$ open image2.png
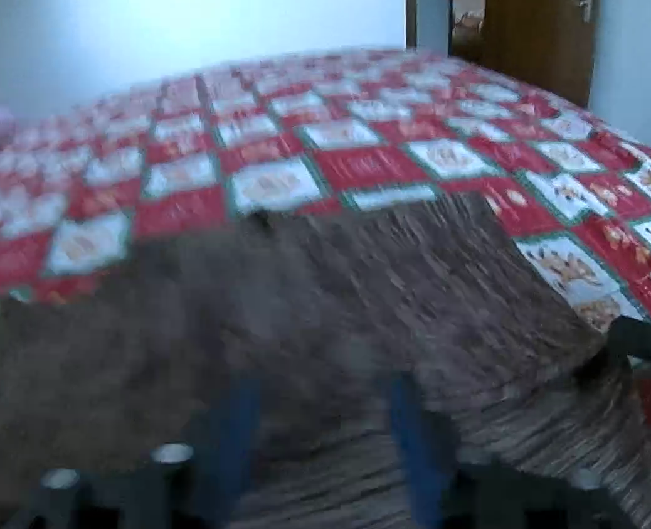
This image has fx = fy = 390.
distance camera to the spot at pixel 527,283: 9.0 inches
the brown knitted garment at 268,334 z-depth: 8.4 inches
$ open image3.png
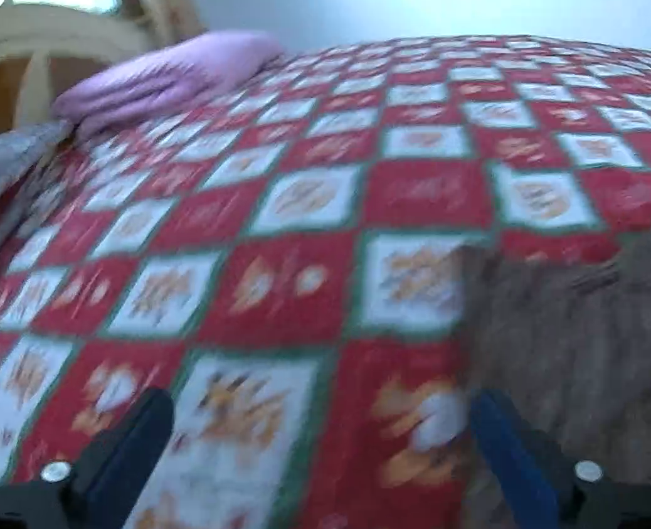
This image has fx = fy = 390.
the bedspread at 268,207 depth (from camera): 12.6 inches
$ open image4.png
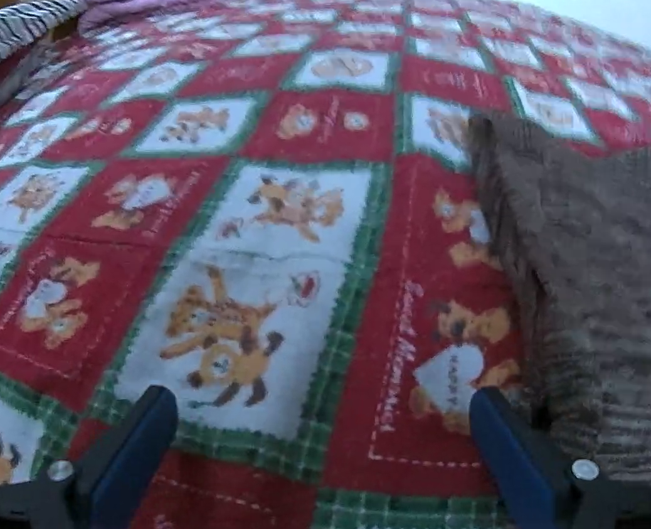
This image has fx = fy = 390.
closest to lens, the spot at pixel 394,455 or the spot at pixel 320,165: The spot at pixel 394,455
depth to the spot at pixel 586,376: 4.3 inches
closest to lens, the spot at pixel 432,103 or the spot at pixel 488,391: The spot at pixel 488,391
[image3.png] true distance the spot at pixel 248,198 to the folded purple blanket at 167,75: 23.3 inches
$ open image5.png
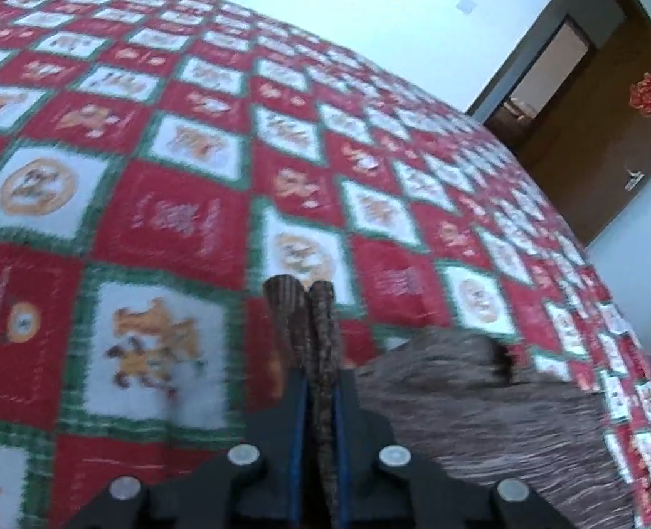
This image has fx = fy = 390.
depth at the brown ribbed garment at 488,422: 9.1 inches
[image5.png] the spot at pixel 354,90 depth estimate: 26.3 inches
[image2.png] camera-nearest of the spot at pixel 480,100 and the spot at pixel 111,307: The spot at pixel 111,307
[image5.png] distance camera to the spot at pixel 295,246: 11.1 inches
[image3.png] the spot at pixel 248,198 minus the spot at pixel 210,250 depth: 1.8 inches
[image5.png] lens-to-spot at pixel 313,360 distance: 4.9 inches
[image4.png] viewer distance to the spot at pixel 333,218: 7.0 inches
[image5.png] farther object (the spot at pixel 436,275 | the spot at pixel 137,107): The spot at pixel 436,275
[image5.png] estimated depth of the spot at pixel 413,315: 11.8 inches
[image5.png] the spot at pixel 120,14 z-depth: 18.2 inches
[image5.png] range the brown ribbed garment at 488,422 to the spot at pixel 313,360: 6.9 inches
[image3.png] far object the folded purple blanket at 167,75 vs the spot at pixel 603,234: The folded purple blanket at 167,75
